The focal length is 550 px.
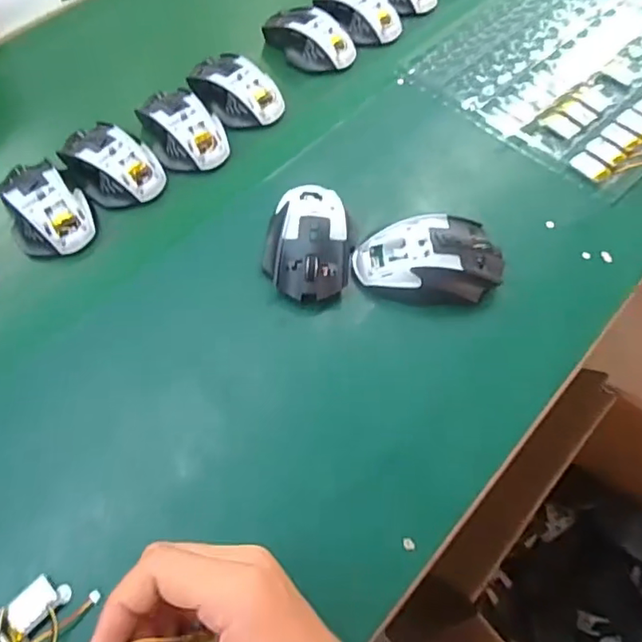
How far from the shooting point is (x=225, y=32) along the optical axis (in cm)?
130.1

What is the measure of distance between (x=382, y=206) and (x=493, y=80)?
0.210 meters

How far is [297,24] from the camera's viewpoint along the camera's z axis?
57.5 centimetres

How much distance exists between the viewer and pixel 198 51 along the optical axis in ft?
4.180

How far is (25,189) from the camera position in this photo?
445 millimetres

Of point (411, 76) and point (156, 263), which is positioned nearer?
point (156, 263)

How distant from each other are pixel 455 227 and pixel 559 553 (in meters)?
0.721

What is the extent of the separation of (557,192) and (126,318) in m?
0.402

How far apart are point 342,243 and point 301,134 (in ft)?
0.569

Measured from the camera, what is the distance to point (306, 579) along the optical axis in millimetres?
417

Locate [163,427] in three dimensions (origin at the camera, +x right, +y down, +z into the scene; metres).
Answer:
(-0.116, 0.076, 0.399)

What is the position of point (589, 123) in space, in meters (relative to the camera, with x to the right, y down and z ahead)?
(0.263, -0.201, 0.571)

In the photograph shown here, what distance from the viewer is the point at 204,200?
511 mm

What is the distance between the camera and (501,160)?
54.5cm

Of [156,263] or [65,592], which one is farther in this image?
[156,263]

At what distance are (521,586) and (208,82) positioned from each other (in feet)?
2.853

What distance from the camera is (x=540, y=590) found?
3.157 ft

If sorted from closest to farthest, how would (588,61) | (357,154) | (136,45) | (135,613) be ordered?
(135,613) → (357,154) → (588,61) → (136,45)

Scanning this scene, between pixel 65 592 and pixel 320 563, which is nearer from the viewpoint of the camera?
pixel 65 592

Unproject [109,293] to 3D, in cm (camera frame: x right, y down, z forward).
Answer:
(-17.9, -2.4, 44.2)

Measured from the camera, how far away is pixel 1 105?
721 millimetres

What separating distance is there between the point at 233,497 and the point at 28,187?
1.035 feet

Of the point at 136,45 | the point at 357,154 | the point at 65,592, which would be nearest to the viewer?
the point at 65,592
